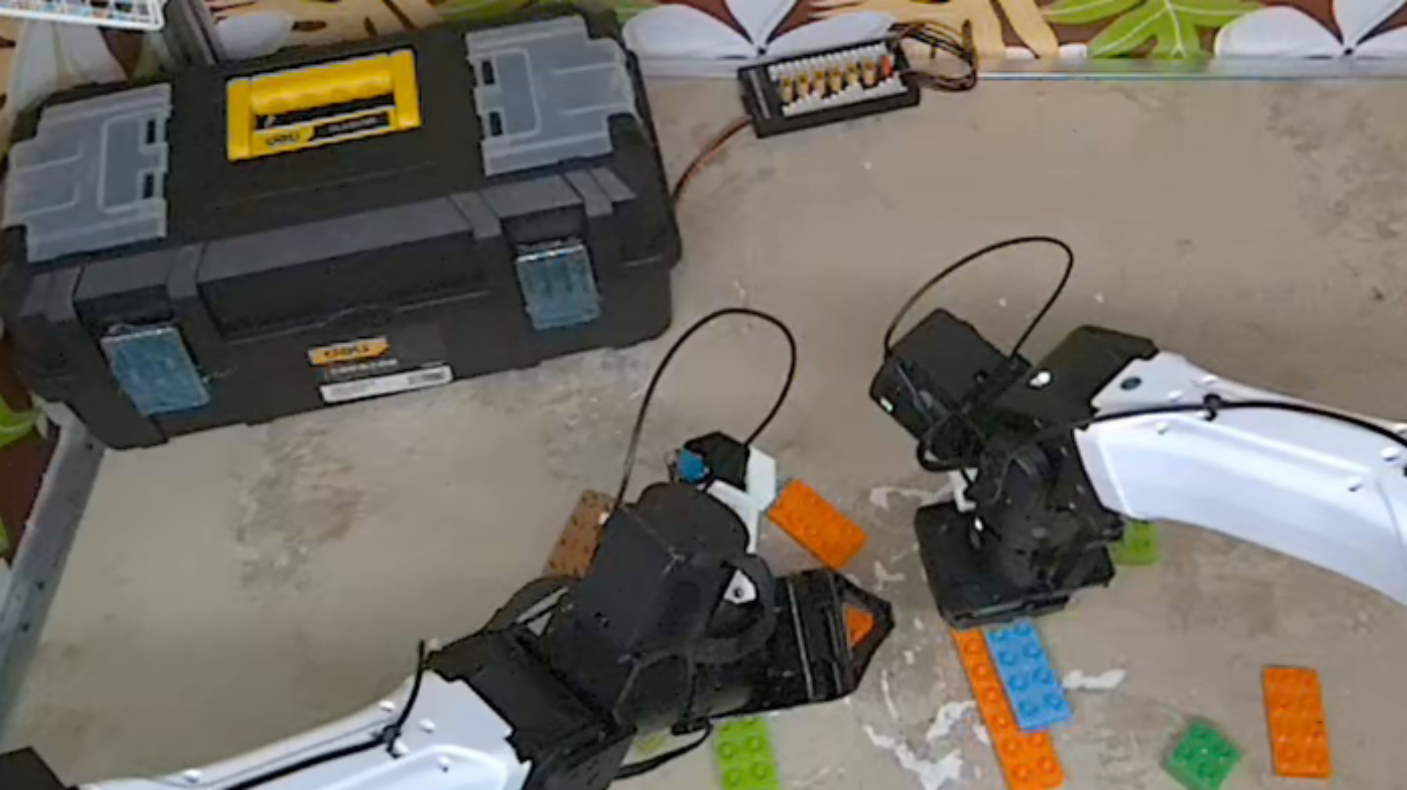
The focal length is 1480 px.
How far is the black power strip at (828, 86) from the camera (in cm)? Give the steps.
Actual span ~ 14.3 cm
Endpoints: (743, 104), (912, 67)
Apparent span = sqrt((912 - 743)**2 + (104 - 67)**2) = 173 px
Distance from the camera = focal length * actual span / apparent span = 1480 * 14.3 / 173 = 122.3 cm
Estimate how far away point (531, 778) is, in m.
0.61
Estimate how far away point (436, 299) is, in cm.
94.5
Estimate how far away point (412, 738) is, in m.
0.58
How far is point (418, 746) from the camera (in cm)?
57.6
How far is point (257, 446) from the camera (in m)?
1.01
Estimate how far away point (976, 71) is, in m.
1.24
